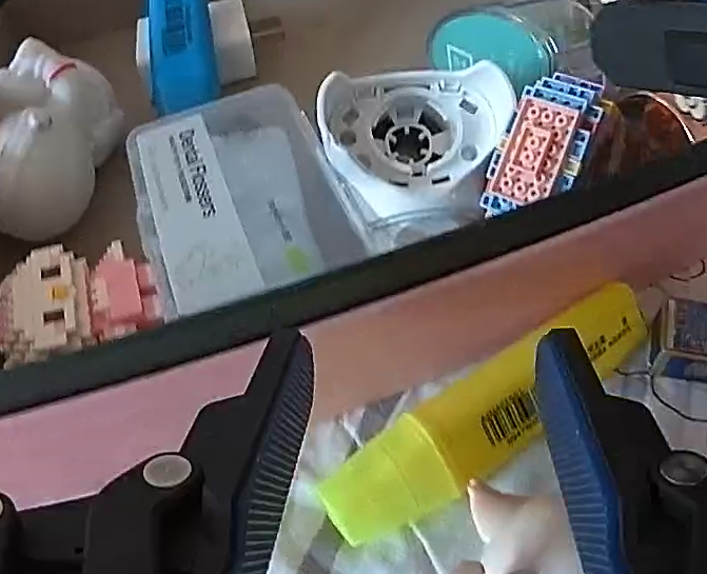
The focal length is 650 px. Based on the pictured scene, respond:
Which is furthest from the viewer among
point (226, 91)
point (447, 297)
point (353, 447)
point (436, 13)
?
point (436, 13)

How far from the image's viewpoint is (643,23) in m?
0.113

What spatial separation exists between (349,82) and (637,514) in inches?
5.49

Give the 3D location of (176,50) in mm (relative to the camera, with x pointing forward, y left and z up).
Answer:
(228, 69, 87)

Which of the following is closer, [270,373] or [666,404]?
[270,373]

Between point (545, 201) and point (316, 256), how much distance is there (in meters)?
0.060

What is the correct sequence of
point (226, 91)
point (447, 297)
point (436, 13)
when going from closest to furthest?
point (447, 297)
point (226, 91)
point (436, 13)

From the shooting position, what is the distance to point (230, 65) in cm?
25.5

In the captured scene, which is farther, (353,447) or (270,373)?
(353,447)

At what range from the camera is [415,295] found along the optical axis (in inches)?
5.73

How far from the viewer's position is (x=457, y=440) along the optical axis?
15.2 centimetres

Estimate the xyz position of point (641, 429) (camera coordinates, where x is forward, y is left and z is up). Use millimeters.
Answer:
(86, -41, -22)

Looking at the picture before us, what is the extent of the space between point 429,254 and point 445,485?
5.7 cm

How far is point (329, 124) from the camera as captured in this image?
6.64 inches

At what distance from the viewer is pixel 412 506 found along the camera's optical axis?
0.151m

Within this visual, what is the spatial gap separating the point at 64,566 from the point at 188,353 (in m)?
0.067

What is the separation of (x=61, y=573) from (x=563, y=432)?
76 mm

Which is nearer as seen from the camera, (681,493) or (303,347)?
(681,493)

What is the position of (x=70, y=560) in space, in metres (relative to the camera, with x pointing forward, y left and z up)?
(0.073, 0.037, -0.036)

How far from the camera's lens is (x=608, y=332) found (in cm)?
17.0

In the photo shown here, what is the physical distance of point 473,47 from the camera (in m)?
0.207

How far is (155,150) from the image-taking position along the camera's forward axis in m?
0.194

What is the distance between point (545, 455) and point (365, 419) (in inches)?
1.95
